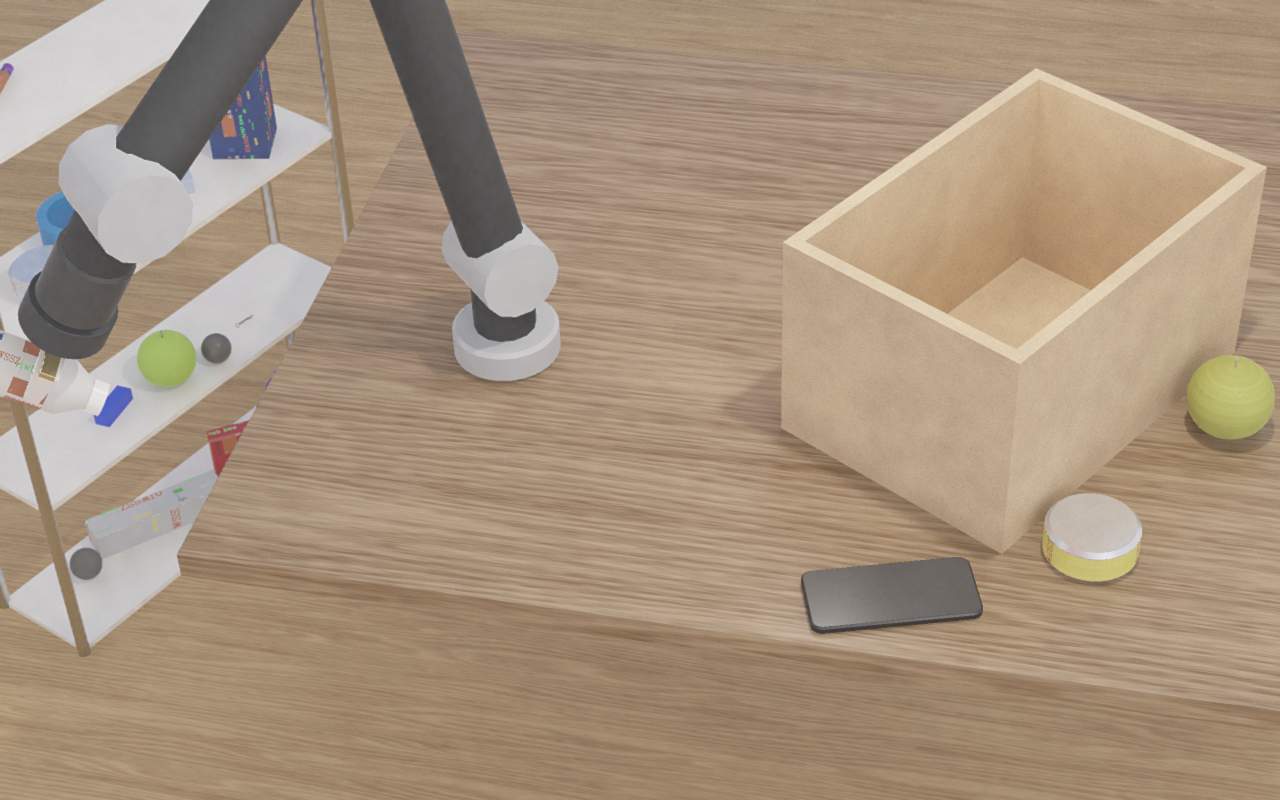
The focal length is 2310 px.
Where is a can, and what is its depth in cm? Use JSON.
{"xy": [1092, 537], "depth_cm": 202.8}
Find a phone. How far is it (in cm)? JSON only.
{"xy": [891, 595], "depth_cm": 201.9}
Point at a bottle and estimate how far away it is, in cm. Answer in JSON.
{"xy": [62, 394], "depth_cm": 200.5}
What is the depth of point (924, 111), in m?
2.614
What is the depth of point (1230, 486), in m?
2.124
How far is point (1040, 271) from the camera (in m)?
2.375
